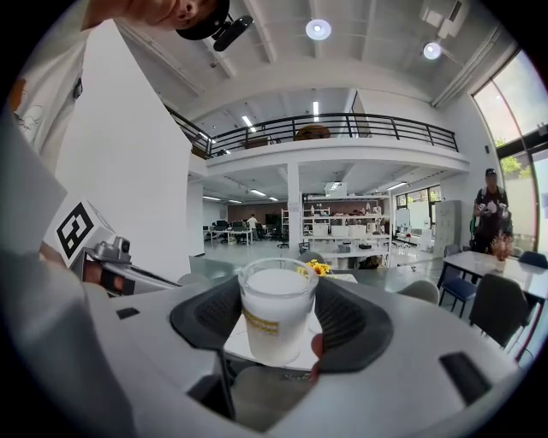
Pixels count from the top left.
> Measure the straight-line distance from the cup at column 276, row 309 to the surface at column 219, row 312.
0.03 meters
> Measure the straight-line distance from the surface at column 384, row 254 to the surface at column 258, row 107.
5.83 meters
> Measure the straight-line distance from the surface at column 255, row 185 to the surface at column 197, row 163.
2.45 meters
